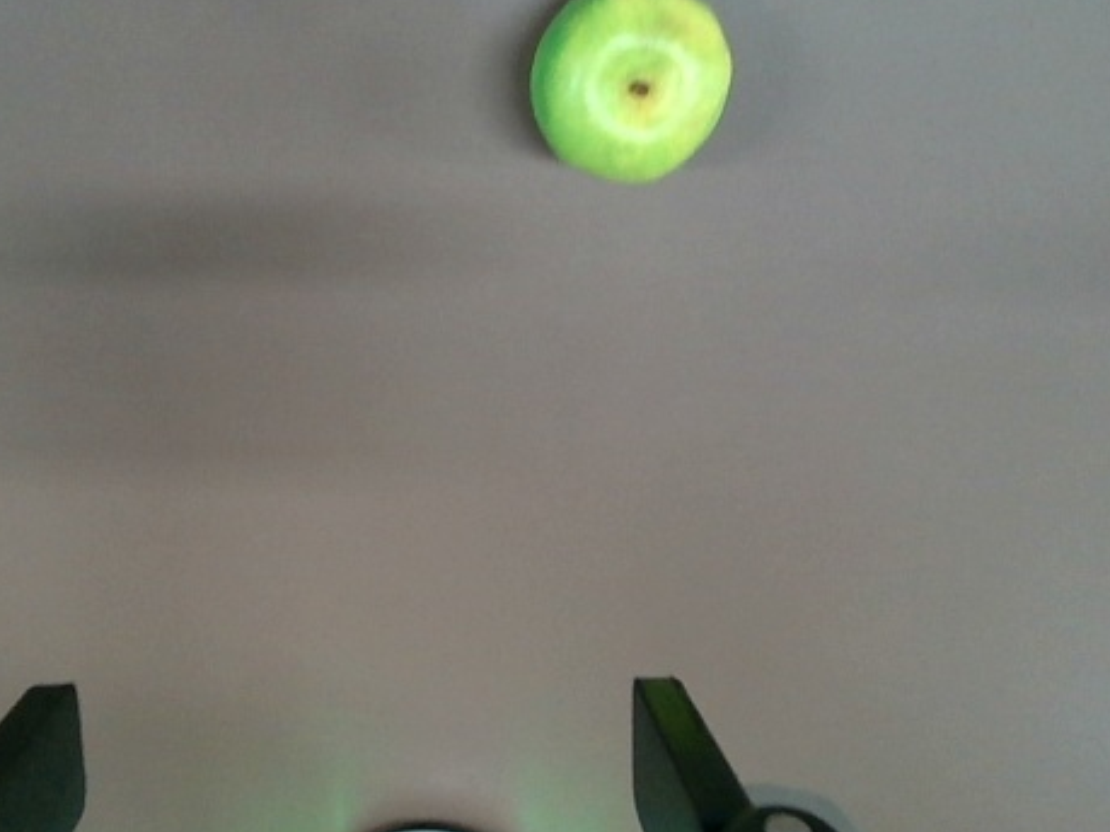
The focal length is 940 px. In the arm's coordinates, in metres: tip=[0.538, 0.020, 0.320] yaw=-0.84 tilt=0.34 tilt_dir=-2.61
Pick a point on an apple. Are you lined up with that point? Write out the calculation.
Apple: at (632, 78)
Where the gripper would land: (435, 190)
Gap right in the image ≈ 0.079 m
Gap up in the image ≈ 0.065 m
Image right, in the arm's axes = (cos(yaw), sin(yaw)) = (cos(-0.84), sin(-0.84)) = (0.667, -0.745)
Image up, in the arm's axes = (-sin(yaw), cos(yaw)) = (0.745, 0.667)
Move = gap right × image right + gap up × image up = 0.079 × (0.667, -0.745) + 0.065 × (0.745, 0.667) = (0.101, -0.015) m
Target = tip + move = (0.538, 0.020) + (0.101, -0.015) = (0.639, 0.005) m
Length of the move = √(0.101² + (-0.015)²) = 0.102 m
Lined up (within 0.02 m)? 0.102 ≥ 0.02, so no
